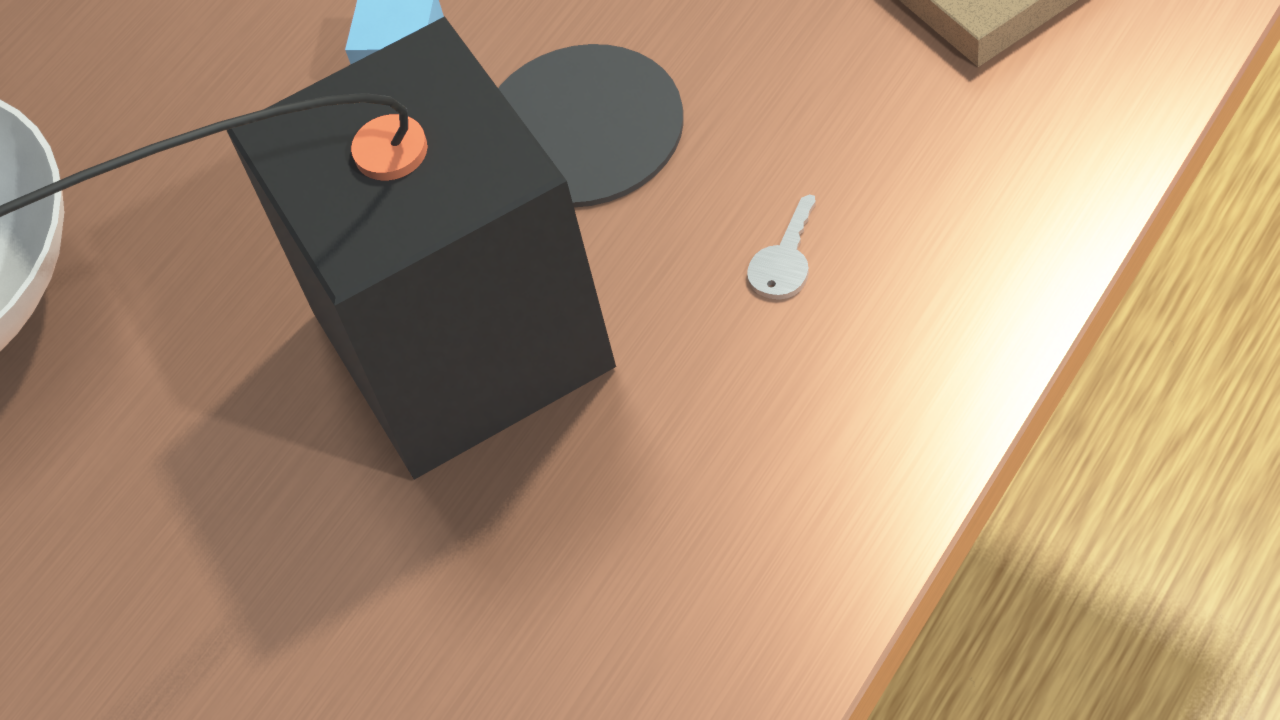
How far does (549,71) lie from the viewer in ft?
3.31

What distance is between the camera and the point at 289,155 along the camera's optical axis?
0.82 metres

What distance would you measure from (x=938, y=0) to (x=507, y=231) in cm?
29.1

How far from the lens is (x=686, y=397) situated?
896mm

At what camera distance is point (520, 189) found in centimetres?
79.4

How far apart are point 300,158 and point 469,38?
0.23m

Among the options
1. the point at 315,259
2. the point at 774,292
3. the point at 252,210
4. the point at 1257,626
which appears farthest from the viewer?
the point at 1257,626

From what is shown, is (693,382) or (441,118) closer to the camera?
(441,118)

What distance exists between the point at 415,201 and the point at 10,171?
0.29 meters

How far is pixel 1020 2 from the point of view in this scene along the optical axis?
3.177 feet

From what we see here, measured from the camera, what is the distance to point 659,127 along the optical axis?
3.209ft

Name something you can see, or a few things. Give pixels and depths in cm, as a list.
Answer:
- key (783, 259): 92.5 cm

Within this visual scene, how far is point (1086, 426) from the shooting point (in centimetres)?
161.9

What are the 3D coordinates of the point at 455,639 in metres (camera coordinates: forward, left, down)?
(0.846, 0.077, 0.117)

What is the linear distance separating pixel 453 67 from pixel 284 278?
0.586 feet

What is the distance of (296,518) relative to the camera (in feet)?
2.92

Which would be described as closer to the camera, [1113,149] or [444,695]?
[444,695]

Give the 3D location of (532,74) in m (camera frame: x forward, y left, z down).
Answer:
(1.008, 0.054, -0.142)
